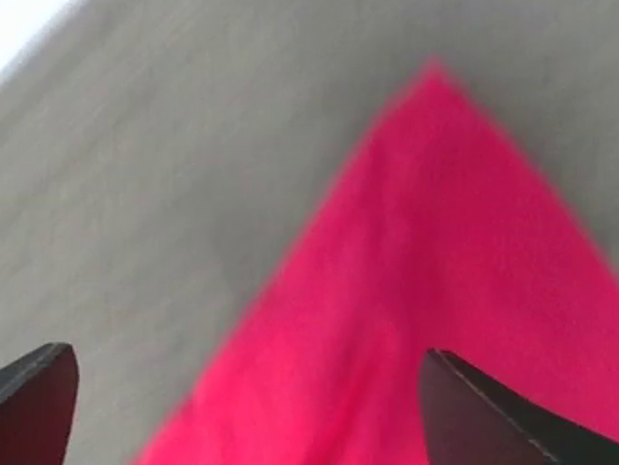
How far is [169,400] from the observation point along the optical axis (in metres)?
0.212

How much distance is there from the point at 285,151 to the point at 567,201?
7.2 cm

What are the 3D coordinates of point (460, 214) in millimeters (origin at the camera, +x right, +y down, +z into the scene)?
(35, -4, 172)

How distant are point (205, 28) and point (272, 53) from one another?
0.024 m

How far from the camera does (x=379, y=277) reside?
181mm

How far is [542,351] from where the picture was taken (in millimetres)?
164

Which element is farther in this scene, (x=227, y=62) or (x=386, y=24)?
(x=227, y=62)

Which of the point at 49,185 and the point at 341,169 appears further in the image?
the point at 49,185

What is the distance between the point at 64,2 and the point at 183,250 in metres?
0.091

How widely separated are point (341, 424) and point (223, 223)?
6.5 cm

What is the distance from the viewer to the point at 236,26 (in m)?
0.198

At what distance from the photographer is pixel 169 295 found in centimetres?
21.1

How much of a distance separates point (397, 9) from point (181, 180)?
76 mm

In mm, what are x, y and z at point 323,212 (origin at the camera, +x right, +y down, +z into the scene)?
(3, -5, 188)

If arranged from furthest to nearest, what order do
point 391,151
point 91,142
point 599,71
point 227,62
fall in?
point 91,142, point 227,62, point 391,151, point 599,71

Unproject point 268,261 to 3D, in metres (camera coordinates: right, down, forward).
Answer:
(-0.011, 0.008, 0.196)

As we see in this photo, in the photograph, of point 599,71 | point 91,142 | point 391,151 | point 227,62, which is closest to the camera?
point 599,71

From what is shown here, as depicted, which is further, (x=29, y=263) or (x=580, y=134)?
(x=29, y=263)

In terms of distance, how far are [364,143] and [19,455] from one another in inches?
4.38

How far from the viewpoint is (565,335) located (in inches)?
6.37

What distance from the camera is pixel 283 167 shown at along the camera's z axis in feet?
0.633

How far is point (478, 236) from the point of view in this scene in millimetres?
170

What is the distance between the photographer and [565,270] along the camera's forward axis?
16.2cm
